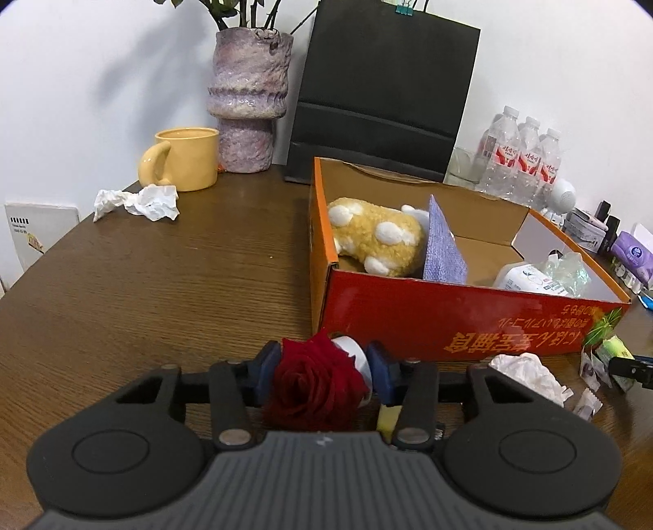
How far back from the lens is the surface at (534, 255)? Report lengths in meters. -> 0.363 m
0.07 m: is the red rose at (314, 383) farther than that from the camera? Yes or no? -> yes
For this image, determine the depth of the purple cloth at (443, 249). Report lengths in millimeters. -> 236 mm
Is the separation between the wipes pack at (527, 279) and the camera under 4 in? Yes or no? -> no
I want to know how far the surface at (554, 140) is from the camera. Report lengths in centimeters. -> 47.1 cm
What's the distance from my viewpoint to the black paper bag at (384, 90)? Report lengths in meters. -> 0.392 m
